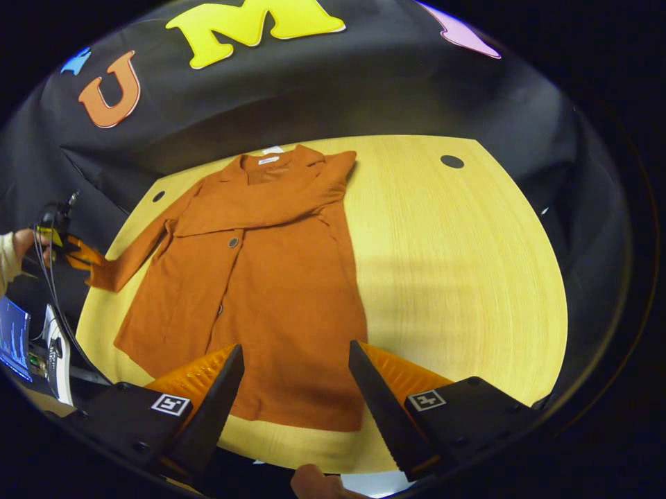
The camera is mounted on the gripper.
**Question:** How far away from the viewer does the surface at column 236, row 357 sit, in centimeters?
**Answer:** About 11.7 cm

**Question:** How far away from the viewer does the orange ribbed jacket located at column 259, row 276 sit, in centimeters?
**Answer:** About 30.1 cm

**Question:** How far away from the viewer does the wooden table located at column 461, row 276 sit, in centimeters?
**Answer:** About 26.5 cm

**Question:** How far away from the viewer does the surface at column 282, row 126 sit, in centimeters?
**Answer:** About 48.6 cm

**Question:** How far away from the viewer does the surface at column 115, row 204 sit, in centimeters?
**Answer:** About 58.0 cm

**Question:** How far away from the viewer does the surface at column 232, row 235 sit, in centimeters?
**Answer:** About 35.1 cm

